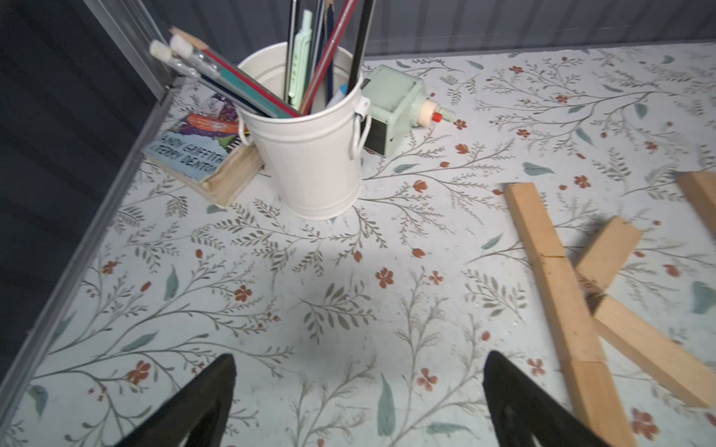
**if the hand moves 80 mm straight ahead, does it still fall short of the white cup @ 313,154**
yes

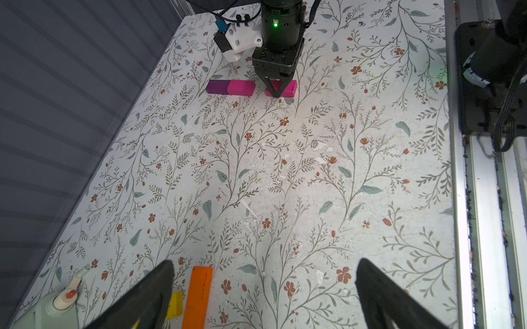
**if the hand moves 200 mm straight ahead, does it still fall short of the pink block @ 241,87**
yes

